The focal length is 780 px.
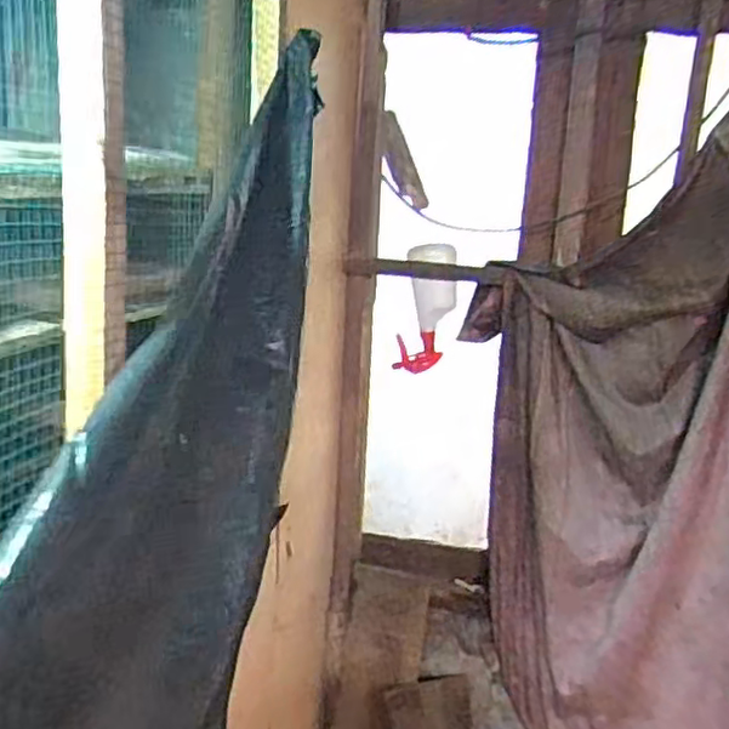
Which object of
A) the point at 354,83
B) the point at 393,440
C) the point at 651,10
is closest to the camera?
the point at 651,10

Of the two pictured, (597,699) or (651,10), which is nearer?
(651,10)

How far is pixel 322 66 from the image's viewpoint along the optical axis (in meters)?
1.48

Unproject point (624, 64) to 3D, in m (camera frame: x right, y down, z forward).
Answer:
(0.461, -0.532, 1.389)

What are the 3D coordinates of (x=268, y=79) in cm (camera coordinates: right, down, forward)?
(-14.1, -42.0, 114.9)

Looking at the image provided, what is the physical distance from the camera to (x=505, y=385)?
1.50 meters

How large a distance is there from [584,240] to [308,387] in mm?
583

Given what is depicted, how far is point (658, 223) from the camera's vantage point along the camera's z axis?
1368mm

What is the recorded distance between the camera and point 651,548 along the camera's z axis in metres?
1.46

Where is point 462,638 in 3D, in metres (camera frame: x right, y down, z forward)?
(0.206, 0.574, 1.628)

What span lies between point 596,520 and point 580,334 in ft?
1.19

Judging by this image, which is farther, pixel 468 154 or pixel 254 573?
pixel 468 154

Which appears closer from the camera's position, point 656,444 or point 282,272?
point 282,272

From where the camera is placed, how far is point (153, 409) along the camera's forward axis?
2.522 feet

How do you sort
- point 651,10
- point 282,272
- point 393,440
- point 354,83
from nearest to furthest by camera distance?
point 282,272, point 651,10, point 354,83, point 393,440

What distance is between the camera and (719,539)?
1.40 meters

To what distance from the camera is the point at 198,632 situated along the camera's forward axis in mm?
948

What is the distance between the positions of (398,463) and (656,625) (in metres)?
0.60

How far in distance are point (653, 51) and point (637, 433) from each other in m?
0.68

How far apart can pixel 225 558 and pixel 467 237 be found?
0.87 meters

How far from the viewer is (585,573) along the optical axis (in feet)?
4.86

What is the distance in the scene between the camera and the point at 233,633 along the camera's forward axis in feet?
3.50

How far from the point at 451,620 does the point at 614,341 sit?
0.67 metres
